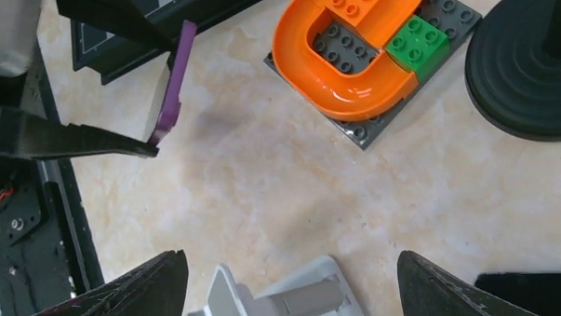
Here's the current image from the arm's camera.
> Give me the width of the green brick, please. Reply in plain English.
Approximately 36 mm.
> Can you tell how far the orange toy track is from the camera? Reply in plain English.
Close to 305 mm.
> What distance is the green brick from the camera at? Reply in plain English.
Estimated at 282 mm.
